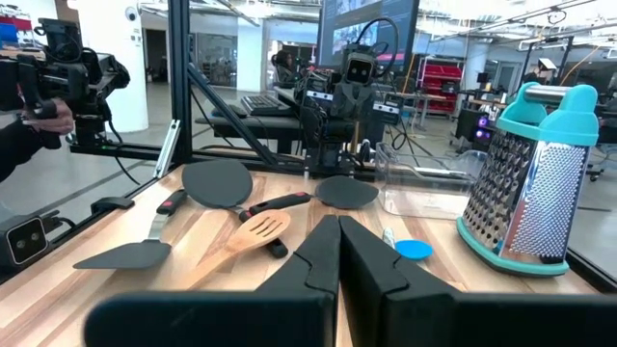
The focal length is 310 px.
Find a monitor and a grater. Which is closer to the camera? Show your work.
Monitor: at (345, 14), depth ≈ 121.8 cm
Grater: at (515, 221), depth ≈ 41.9 cm
Depths: 41.9 < 121.8
Closer to the camera: grater
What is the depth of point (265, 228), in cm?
45.4
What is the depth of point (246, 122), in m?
1.012
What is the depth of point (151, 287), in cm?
35.0
